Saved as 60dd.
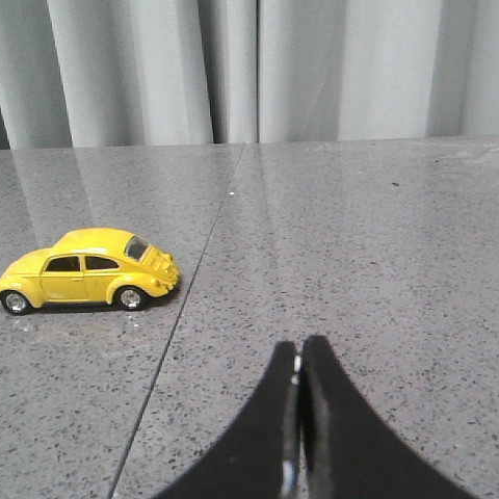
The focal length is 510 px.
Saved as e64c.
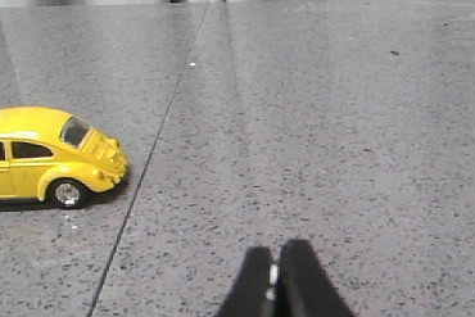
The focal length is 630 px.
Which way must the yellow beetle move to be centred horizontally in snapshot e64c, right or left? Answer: right
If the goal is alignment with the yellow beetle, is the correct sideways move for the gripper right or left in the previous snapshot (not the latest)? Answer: left
